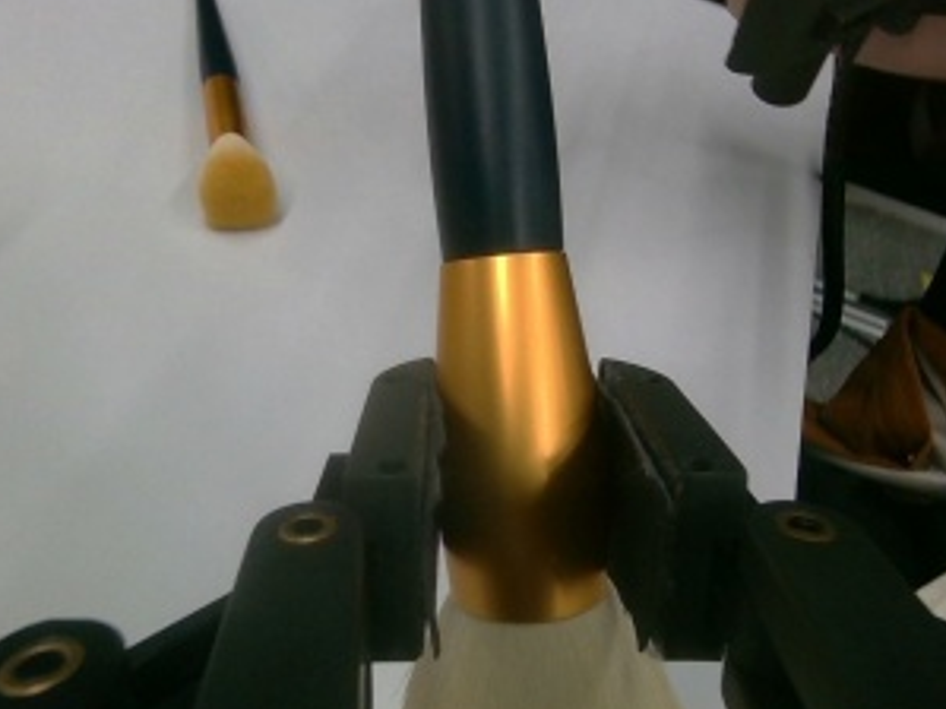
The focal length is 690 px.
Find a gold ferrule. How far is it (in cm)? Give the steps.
Position in the image: (523, 508)
Endpoints: (503, 257), (531, 620)
Span in pixels = sqrt((531 - 503)^2 + (620 - 257)^2) = 364 px
Physical span ≈ 4.2 cm
Depth = focal length * physical span / span in pixels = 690 * 4.2 / 364 = 8.0 cm
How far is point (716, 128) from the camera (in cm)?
38.1
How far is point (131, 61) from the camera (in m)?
0.320
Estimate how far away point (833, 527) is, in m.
0.061
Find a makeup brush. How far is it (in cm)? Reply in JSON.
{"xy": [235, 175], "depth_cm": 26.2}
